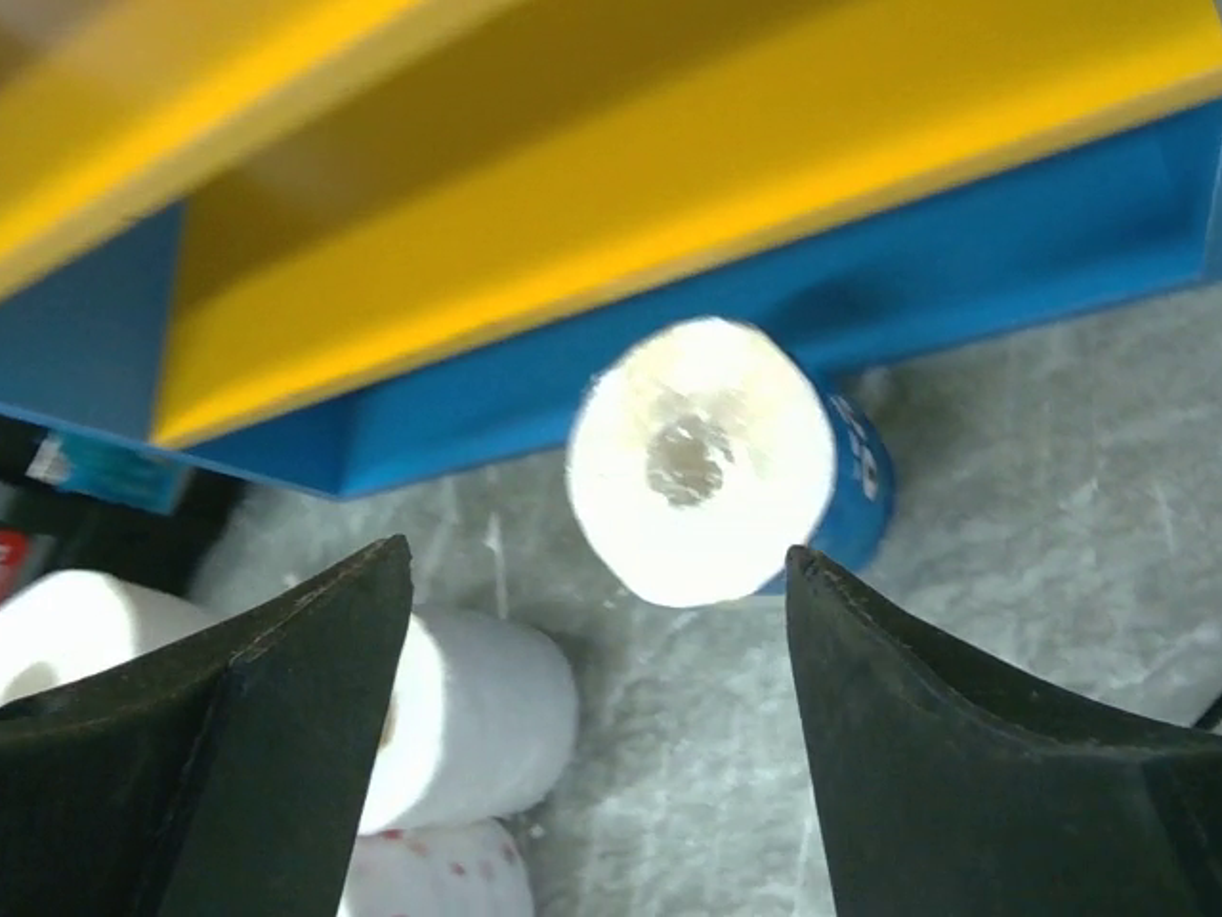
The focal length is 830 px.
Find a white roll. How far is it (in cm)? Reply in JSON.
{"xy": [476, 744], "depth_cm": 36.5}
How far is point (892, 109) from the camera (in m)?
0.269
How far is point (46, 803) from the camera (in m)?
0.058
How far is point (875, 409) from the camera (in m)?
0.395
